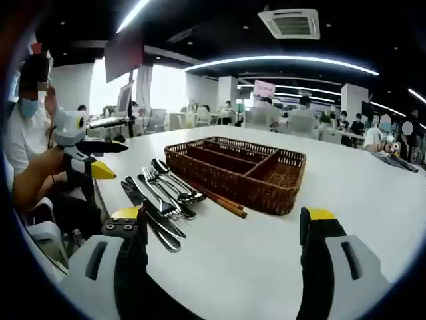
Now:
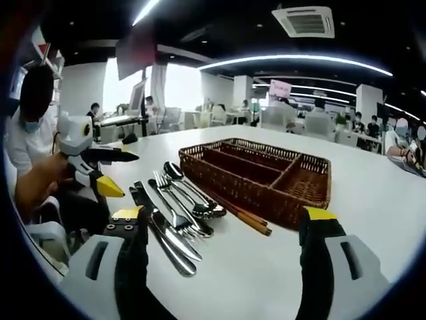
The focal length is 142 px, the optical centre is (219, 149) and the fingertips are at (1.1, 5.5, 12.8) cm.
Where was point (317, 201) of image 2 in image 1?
[288, 187]
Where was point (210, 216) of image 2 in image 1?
[191, 201]
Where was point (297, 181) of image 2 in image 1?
[273, 173]
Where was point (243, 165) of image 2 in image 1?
[223, 159]
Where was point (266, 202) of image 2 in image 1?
[242, 189]
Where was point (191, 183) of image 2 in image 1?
[176, 176]
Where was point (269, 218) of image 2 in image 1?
[244, 203]
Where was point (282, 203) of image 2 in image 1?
[256, 190]
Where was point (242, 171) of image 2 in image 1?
[222, 164]
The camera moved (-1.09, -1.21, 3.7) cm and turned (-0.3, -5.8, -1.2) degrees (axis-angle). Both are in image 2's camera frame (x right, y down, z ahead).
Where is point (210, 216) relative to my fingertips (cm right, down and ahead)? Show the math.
Match in image 1: (191, 201)
Lens distortion: too large to triangulate
Depth by eye ≈ 18.2 cm
Right of the camera ≈ -1.2 cm
Down from the camera ≈ 9.3 cm
Offset = (right, down, depth) - fingertips = (-1.2, 9.3, 18.2) - (1.1, 5.5, 12.8) = (-2.3, 3.8, 5.4) cm
If I closed now, would that point be between the fingertips? no
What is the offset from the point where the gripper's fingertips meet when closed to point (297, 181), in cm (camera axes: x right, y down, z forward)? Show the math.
Match in image 1: (273, 173)
Lens distortion: too large to triangulate
Depth by eye ≈ 30.4 cm
Right of the camera ≈ 19.0 cm
Down from the camera ≈ 7.7 cm
Offset = (right, down, depth) - fingertips = (19.0, 7.7, 30.4) - (1.1, 5.5, 12.8) = (17.9, 2.2, 17.6) cm
If I closed now, would that point be between the fingertips? no
